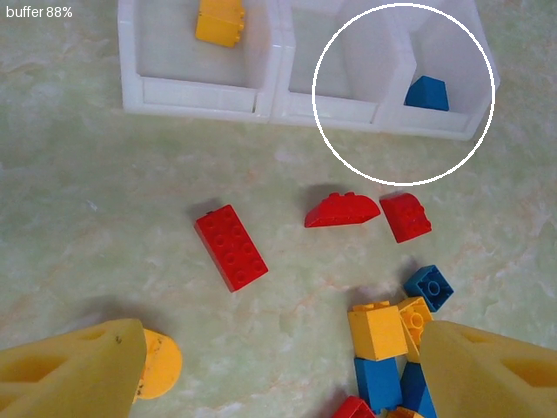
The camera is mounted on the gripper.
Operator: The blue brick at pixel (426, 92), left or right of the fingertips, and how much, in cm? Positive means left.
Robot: -16
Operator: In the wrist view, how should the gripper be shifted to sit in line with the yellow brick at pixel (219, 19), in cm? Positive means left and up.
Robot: (6, 7)
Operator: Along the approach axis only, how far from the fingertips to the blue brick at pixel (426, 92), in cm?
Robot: 33
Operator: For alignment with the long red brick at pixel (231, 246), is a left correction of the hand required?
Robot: yes
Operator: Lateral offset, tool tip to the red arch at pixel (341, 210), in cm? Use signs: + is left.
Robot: -5
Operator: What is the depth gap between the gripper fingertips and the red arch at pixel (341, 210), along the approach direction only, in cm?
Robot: 19
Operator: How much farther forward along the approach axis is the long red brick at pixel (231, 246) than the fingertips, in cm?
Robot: 15
